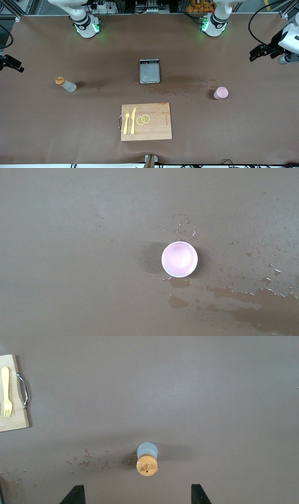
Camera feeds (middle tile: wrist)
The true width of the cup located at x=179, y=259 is 83 mm.
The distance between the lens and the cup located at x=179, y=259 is 556 mm.
